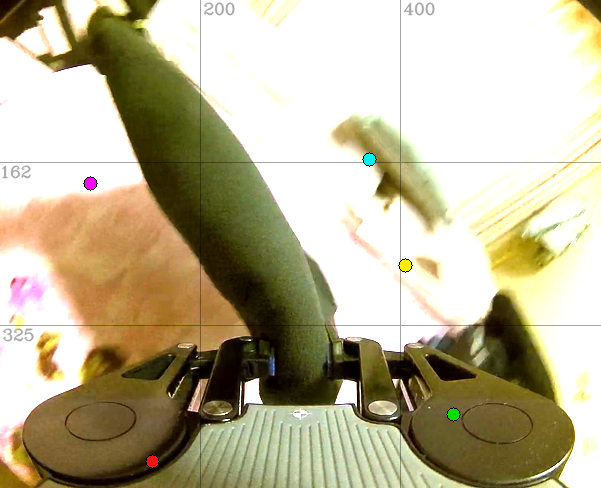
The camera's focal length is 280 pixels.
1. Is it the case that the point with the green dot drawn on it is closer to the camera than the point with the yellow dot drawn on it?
yes
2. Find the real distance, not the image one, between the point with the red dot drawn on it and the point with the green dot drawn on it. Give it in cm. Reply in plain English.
That's roughly 6.4 centimeters.
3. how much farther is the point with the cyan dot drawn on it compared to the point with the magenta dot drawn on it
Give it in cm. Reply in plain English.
Looks like 32.0 centimeters.
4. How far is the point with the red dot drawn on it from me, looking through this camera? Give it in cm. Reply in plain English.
The camera is 3.6 centimeters from the point with the red dot drawn on it.
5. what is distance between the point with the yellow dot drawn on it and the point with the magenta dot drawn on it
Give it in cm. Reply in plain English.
Estimated: 68.1 centimeters.
